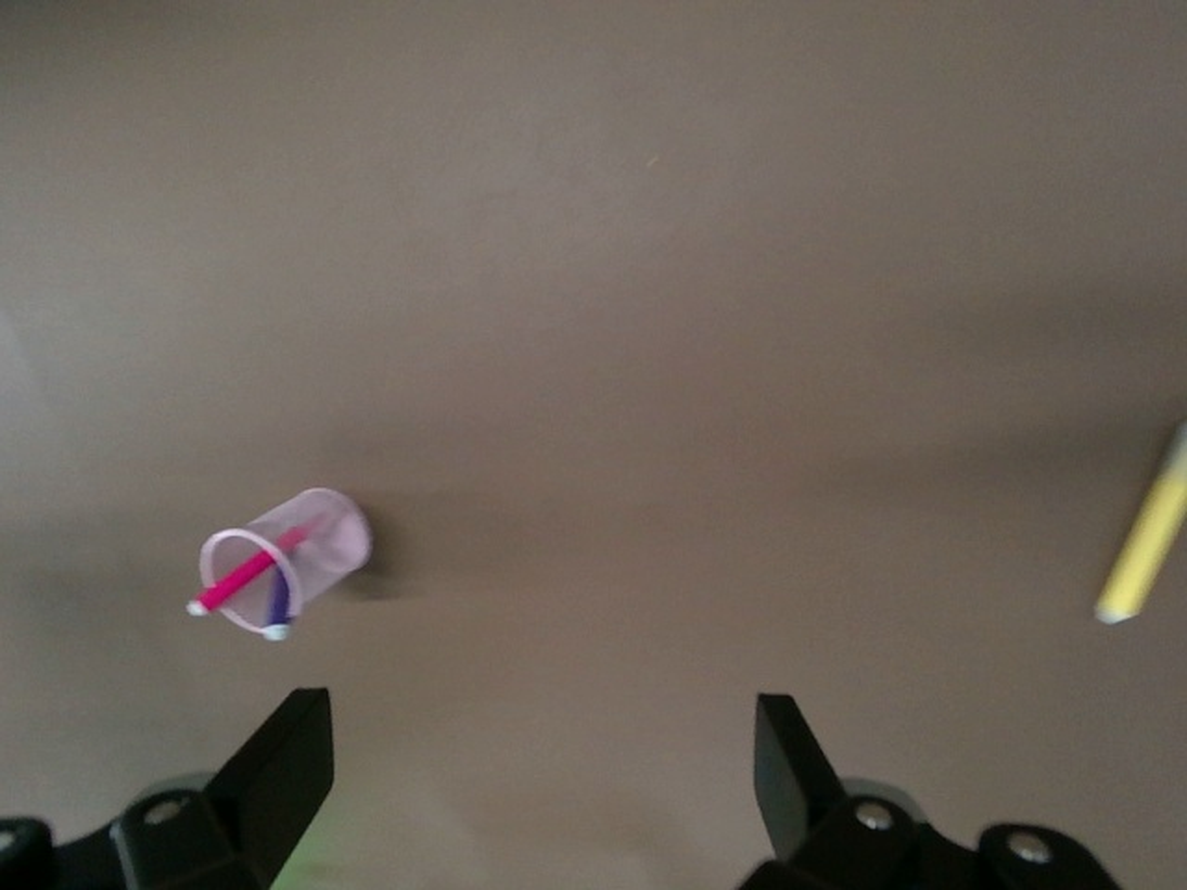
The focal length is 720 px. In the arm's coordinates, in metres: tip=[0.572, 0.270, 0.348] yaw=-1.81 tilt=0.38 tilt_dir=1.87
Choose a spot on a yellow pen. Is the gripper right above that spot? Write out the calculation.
Yellow pen: pixel (1132, 575)
Where the gripper would land: (747, 382)
Error right in the image ≈ 0.241 m
Error up in the image ≈ -0.106 m
Image right, in the arm's axes = (cos(yaw), sin(yaw)) = (cos(-1.81), sin(-1.81)) = (-0.237, -0.972)
Image up, in the arm's axes = (-sin(yaw), cos(yaw)) = (0.972, -0.237)
Move = error right × image right + error up × image up = 0.241 × (-0.237, -0.972) + (-0.106) × (0.972, -0.237) = (-0.160, -0.209) m
Goal = tip + move = (0.572, 0.270) + (-0.160, -0.209) = (0.412, 0.061) m
Distance to move = √((-0.160)² + (-0.209)²) = 0.263 m
Lined up (within 0.02 m)? 0.263 ≥ 0.02, so no
